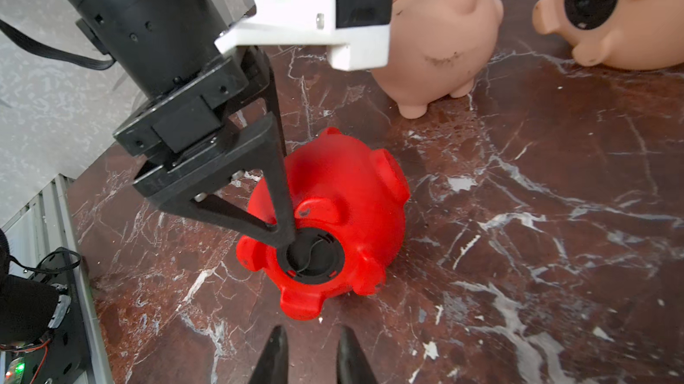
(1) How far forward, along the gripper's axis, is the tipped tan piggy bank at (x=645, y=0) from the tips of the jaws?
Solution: 6.1 inches
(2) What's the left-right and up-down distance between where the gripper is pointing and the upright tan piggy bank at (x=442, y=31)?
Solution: Right: 4.1 inches, then up: 3.0 inches
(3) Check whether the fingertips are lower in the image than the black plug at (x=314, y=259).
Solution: Yes
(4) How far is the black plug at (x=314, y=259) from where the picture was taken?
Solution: 7.5 inches
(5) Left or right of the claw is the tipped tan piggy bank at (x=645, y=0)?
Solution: Right
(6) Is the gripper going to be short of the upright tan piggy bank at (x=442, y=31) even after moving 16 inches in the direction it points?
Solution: No
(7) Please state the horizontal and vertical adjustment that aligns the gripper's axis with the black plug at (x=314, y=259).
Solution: Right: 0.1 inches, then down: 1.8 inches
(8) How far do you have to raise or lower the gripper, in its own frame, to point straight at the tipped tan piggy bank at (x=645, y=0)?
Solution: Up: 3.8 inches
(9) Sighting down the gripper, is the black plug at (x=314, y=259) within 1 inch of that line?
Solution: No
